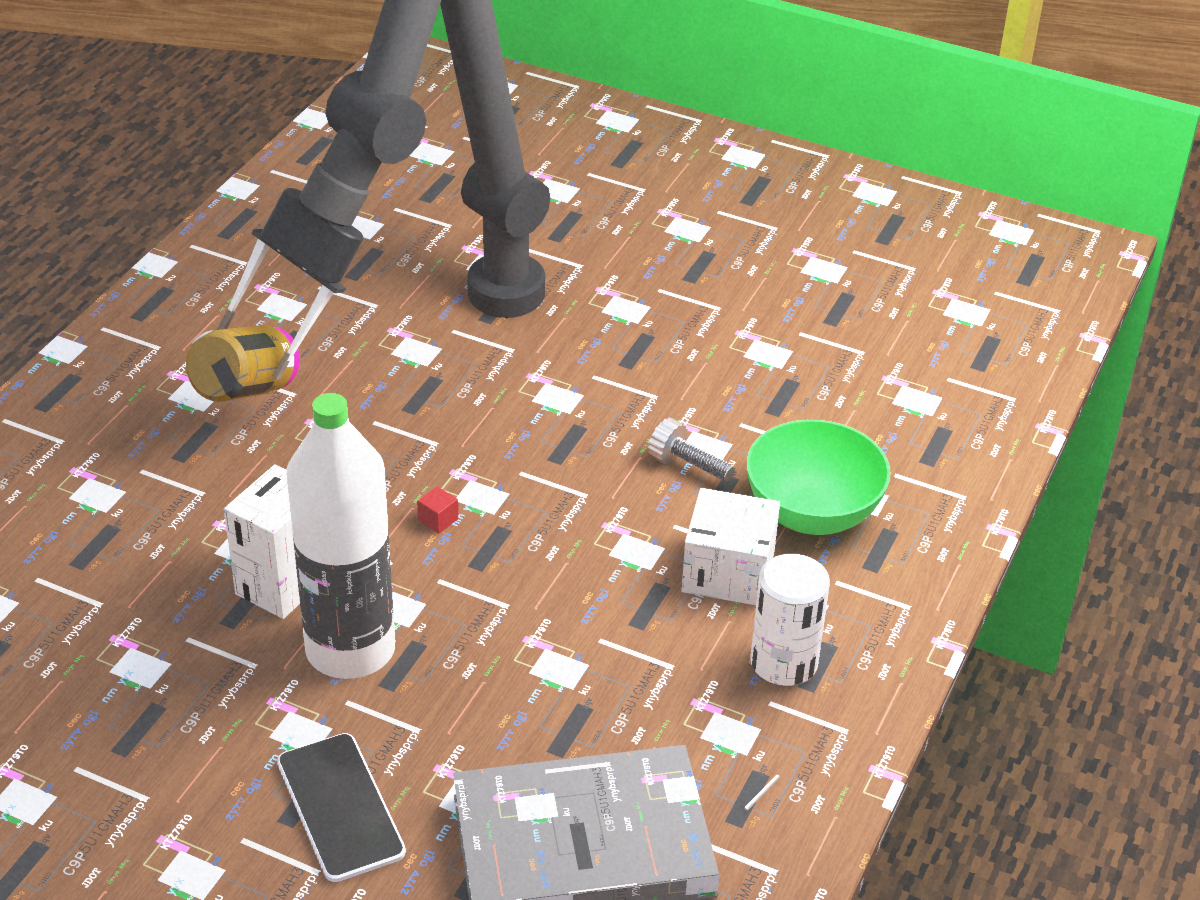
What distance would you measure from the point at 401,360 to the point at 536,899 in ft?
2.55

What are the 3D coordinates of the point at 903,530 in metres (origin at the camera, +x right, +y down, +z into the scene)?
(0.318, 0.084, 2.129)

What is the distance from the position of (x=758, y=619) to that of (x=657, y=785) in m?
0.20

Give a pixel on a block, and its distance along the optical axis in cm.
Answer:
[437, 509], 209.2 cm

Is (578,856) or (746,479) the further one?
(746,479)

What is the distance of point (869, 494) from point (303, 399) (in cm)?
63.4

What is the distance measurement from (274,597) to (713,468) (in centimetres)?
48.3

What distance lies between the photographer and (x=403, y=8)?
2.01m

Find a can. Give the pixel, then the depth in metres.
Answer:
(789, 619), 1.897 metres

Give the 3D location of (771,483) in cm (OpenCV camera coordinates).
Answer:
(18.2, 3.6, 215.7)

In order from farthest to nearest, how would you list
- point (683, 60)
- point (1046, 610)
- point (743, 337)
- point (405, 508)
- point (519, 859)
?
point (1046, 610), point (683, 60), point (743, 337), point (405, 508), point (519, 859)

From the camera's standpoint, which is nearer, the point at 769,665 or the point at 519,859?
the point at 519,859

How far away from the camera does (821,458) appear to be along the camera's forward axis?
2176mm

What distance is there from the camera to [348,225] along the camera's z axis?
2.08 m

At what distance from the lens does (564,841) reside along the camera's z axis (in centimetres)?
178.0

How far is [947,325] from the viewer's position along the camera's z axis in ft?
7.83

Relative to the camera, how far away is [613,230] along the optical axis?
2513mm

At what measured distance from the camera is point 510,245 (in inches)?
91.68

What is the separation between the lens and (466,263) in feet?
8.06
